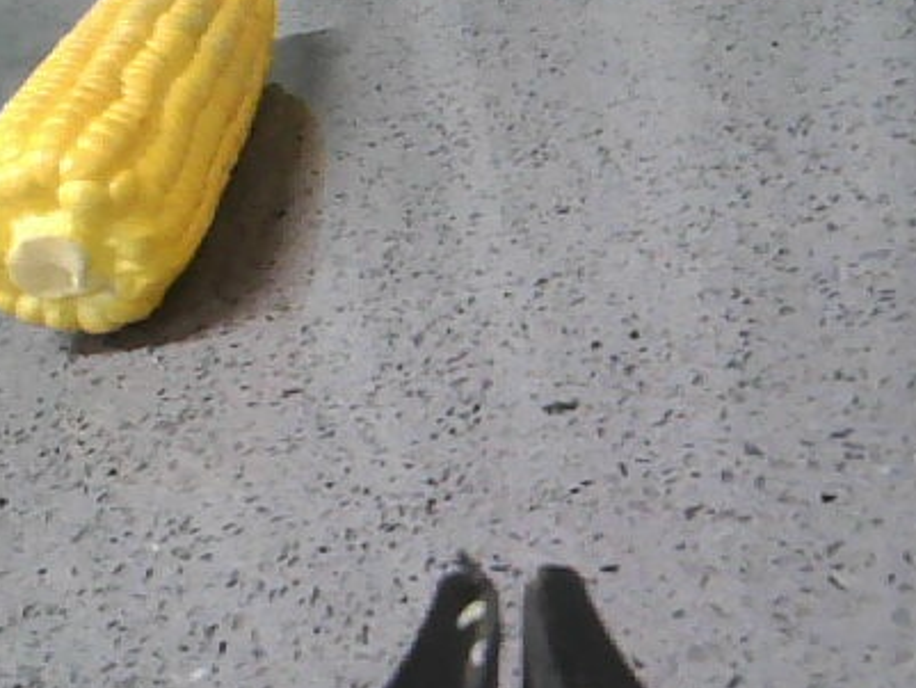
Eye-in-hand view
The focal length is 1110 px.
From this vantage point, how far off is the yellow corn?

Roughly 0.217 m.

What lateral offset separates the yellow corn from the gripper's fingertips?

Close to 0.079 m to the left.

